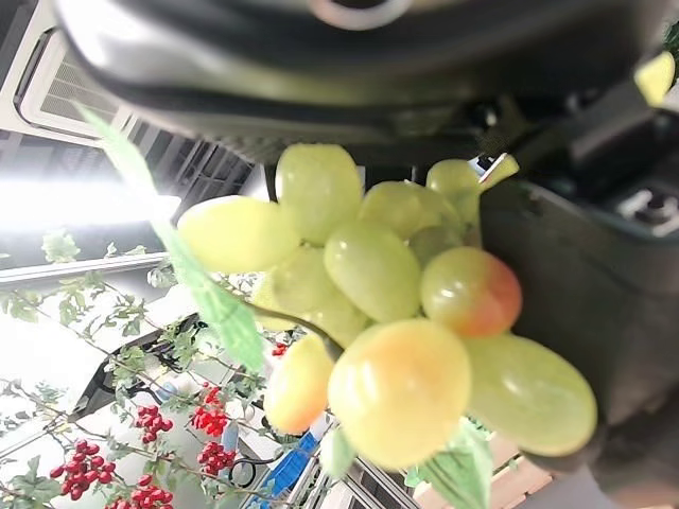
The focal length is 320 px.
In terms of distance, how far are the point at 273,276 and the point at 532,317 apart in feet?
0.19

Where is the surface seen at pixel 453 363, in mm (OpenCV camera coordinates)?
(20, 20, 66)

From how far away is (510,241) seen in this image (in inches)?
2.50

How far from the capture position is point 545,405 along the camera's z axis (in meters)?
0.07

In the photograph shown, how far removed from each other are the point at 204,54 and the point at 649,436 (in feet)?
0.34

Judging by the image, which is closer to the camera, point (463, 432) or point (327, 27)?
point (327, 27)

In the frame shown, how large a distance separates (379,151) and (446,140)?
14 mm

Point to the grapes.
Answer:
(393, 306)

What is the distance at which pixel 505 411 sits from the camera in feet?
0.23

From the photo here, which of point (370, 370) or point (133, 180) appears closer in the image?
point (370, 370)

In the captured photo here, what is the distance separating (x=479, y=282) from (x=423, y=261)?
0.055 ft

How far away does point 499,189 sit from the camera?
6.3cm

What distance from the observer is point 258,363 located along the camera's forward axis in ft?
0.34

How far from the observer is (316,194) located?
72 millimetres

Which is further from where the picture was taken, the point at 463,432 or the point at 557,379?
the point at 463,432

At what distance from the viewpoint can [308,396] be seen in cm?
9.6

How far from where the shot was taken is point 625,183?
0.05 meters

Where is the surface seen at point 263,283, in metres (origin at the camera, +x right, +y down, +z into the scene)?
(-0.025, 0.005, 0.085)
